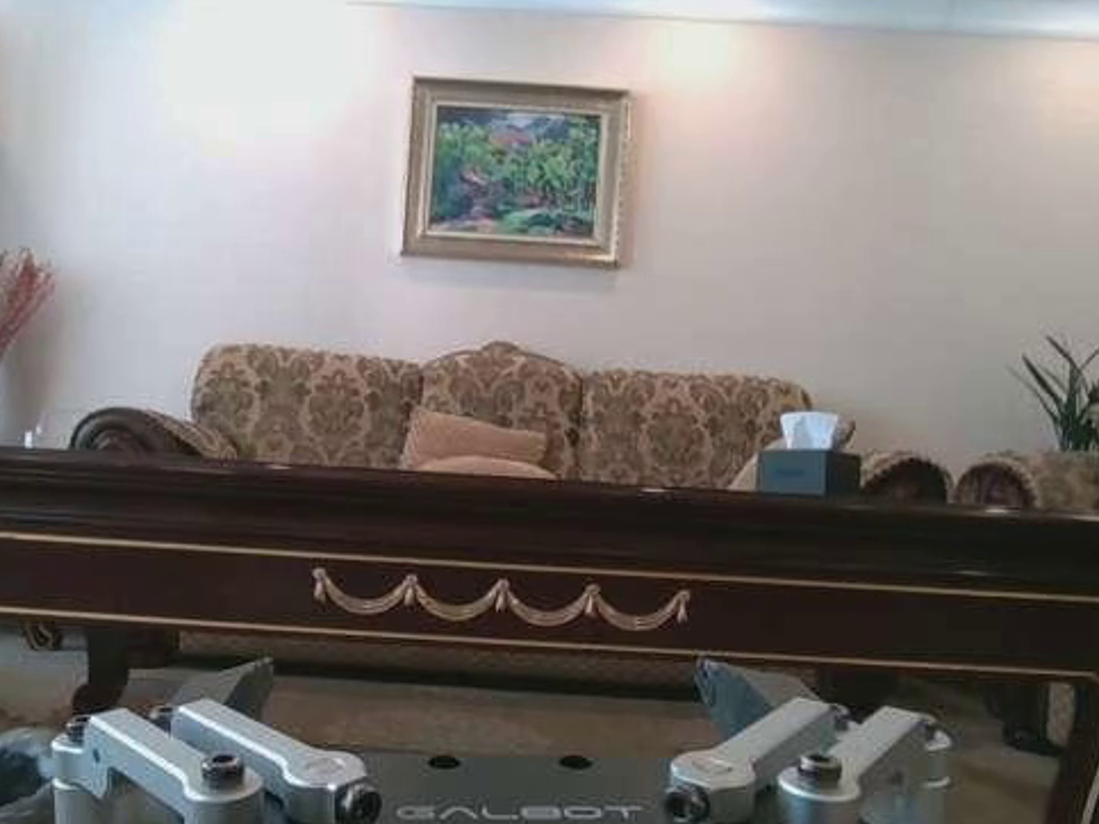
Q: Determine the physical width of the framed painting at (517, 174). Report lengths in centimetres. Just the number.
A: 80
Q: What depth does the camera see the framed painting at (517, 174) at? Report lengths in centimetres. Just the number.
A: 328
